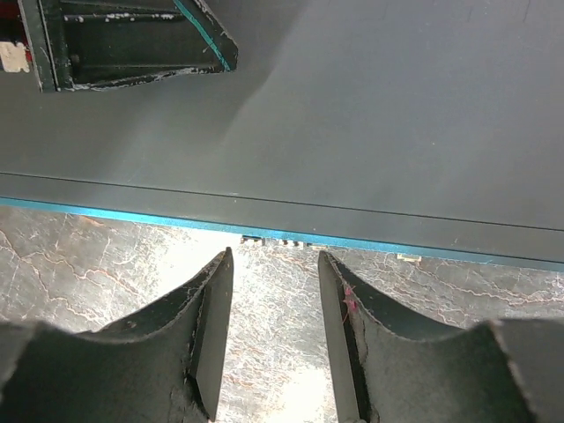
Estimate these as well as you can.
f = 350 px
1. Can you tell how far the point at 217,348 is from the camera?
109 millimetres
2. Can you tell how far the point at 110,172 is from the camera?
208 millimetres
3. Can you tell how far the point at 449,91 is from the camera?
180 millimetres
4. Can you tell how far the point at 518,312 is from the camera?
209 millimetres
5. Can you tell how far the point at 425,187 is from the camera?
180 millimetres
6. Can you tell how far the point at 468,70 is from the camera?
178 millimetres
